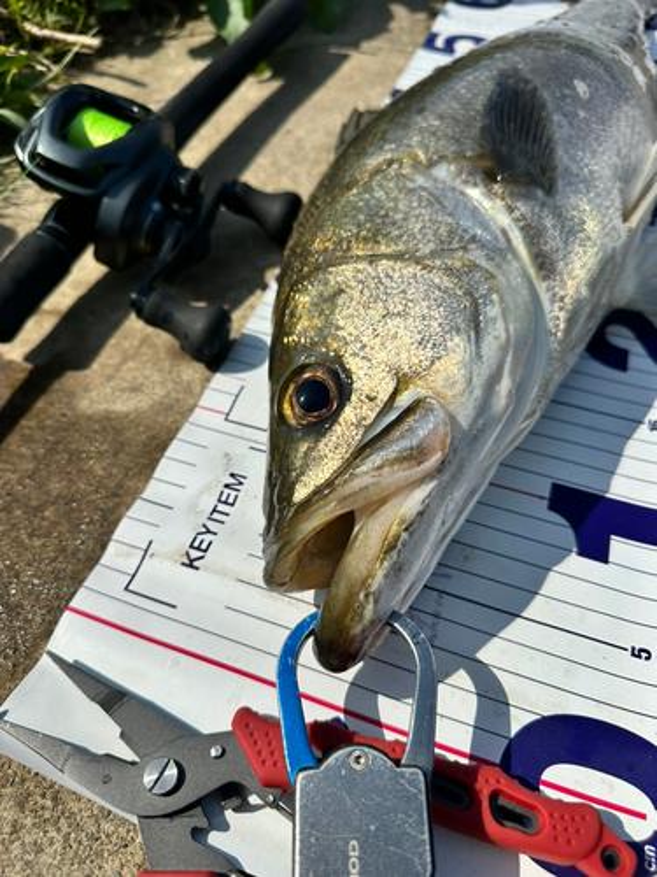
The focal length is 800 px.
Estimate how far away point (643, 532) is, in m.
0.357
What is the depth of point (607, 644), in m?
0.327
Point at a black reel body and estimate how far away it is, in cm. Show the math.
Position in the image: (81, 160)
Opposite edges: (16, 153), (172, 130)
Span in the image = √((172 - 16)² + (153 - 130)²) = 158 px
Real span ≈ 7.8 cm
Distance from the camera = focal length × real span / span in the image = 800 × 7.8 / 158 = 39.5 cm
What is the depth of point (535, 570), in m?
0.348
